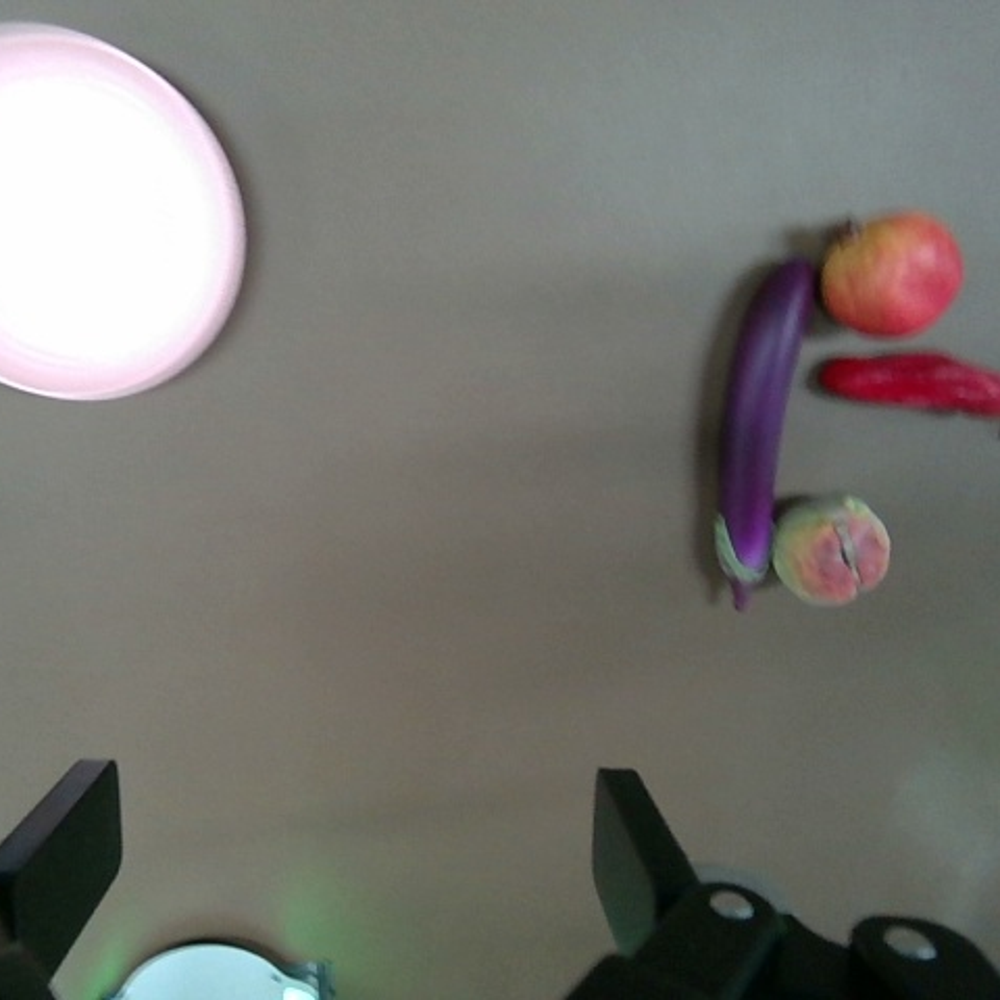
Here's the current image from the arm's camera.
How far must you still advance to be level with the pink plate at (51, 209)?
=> 323 millimeters
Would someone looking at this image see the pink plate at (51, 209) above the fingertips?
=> yes
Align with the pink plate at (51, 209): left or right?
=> left
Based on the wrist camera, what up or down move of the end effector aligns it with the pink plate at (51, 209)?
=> up by 210 millimeters
